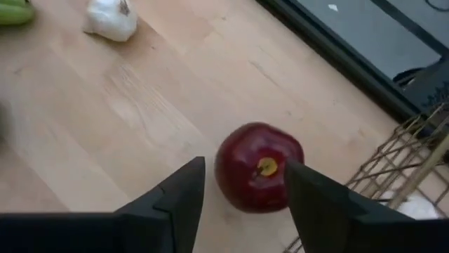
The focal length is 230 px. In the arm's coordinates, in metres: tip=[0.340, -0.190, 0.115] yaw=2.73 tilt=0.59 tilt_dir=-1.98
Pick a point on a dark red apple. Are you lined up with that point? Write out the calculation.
Dark red apple: pixel (256, 150)
Where the gripper would land: (241, 171)
Gap right in the picture ≈ 0.011 m
Gap up in the picture ≈ 0.015 m
Picture right, in the arm's axes = (cos(yaw), sin(yaw)) = (cos(2.73), sin(2.73)) = (-0.916, 0.400)
Picture up, in the arm's axes = (-sin(yaw), cos(yaw)) = (-0.400, -0.916)
Move = gap right × picture right + gap up × picture up = 0.011 × (-0.916, 0.400) + 0.015 × (-0.400, -0.916) = (-0.016, -0.009) m
Target = tip + move = (0.340, -0.190) + (-0.016, -0.009) = (0.324, -0.199) m
Length of the move = √((-0.016)² + (-0.009)²) = 0.018 m
Lined up (within 0.02 m)? 0.018 < 0.02, so yes
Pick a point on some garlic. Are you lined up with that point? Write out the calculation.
Garlic: pixel (111, 15)
Where the gripper would land: (241, 171)
Gap right in the picture ≈ -0.122 m
Gap up in the picture ≈ 0.147 m
Picture right, in the arm's axes = (cos(yaw), sin(yaw)) = (cos(2.73), sin(2.73)) = (-0.916, 0.400)
Picture up, in the arm's axes = (-sin(yaw), cos(yaw)) = (-0.400, -0.916)
Move = gap right × picture right + gap up × picture up = -0.122 × (-0.916, 0.400) + 0.147 × (-0.400, -0.916) = (0.053, -0.183) m
Target = tip + move = (0.340, -0.190) + (0.053, -0.183) = (0.393, -0.373) m
Length of the move = √(0.053² + (-0.183)²) = 0.191 m
Lined up (within 0.02 m)? 0.191 ≥ 0.02, so no
